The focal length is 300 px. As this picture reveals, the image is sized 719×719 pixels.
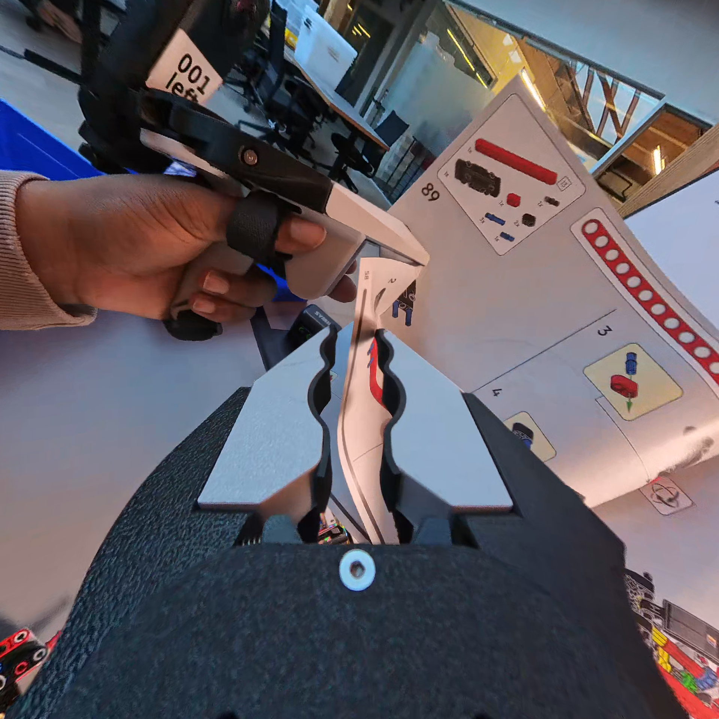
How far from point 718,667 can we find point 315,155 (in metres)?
4.771

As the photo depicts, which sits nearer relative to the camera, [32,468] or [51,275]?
[51,275]

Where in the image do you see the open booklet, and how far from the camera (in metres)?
(545,311), 0.147 metres

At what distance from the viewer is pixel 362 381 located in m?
0.154

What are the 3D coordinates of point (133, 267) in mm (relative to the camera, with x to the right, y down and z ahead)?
(-114, -46, 152)

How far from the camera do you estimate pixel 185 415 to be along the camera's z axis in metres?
0.352

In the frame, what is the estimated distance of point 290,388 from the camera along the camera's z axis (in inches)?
3.75

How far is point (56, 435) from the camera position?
0.905ft

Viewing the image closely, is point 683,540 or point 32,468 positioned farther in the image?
point 32,468

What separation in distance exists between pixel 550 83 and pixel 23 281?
536.0 centimetres

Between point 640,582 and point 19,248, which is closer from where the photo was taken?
point 19,248

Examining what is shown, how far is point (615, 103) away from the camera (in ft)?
10.133

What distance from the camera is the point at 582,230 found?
0.467ft

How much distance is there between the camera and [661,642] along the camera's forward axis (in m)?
0.156

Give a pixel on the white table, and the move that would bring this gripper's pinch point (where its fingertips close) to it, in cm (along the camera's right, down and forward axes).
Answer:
[117,389], offset (-26.4, 4.7, 17.6)

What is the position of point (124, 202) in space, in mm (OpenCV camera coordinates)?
(-105, -70, 135)

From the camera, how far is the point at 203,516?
0.061 metres

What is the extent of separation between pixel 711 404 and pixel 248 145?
0.218 metres

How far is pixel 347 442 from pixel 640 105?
14.936ft
